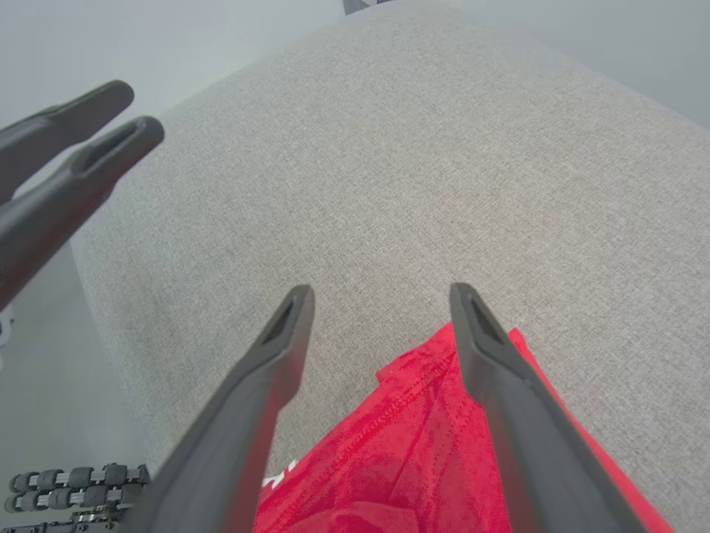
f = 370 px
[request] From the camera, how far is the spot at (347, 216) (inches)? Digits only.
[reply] 10.8
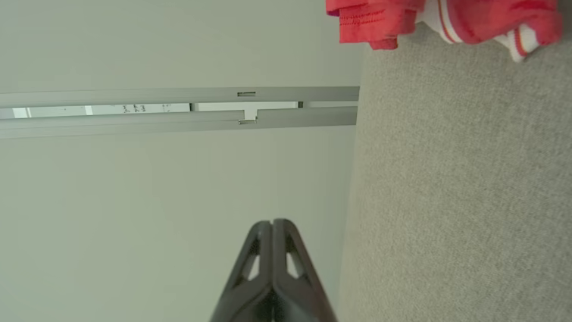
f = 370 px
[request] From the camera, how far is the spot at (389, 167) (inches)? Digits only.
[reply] 12.8
